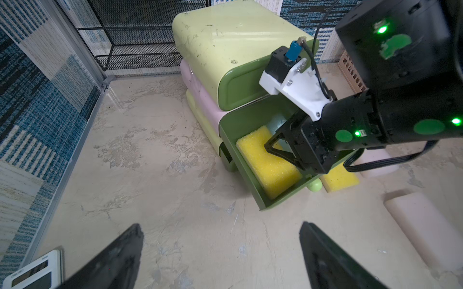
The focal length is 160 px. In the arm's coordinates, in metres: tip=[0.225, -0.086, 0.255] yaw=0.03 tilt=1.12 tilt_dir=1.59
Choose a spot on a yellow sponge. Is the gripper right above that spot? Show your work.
Yellow sponge: pixel (277, 175)
Where the gripper would land: (222, 258)
Error right in the picture ~ 0.094 m
Error up in the picture ~ 0.107 m
Picture right, in the arm's axes = (cos(yaw), sin(yaw)) = (cos(0.03), sin(0.03)) = (1.000, 0.030)
Picture up, in the arm's axes = (-sin(yaw), cos(yaw)) = (-0.030, 1.000)
Move = error right * picture right + error up * picture up = 0.094 * (1.000, 0.030) + 0.107 * (-0.030, 1.000) = (0.091, 0.110) m
New position = tip + move = (0.225, -0.086) + (0.091, 0.110) = (0.316, 0.024) m
Distance to move = sqrt(0.091**2 + 0.110**2) = 0.143 m
Lined up (within 0.02 m)? 0.143 >= 0.02, so no
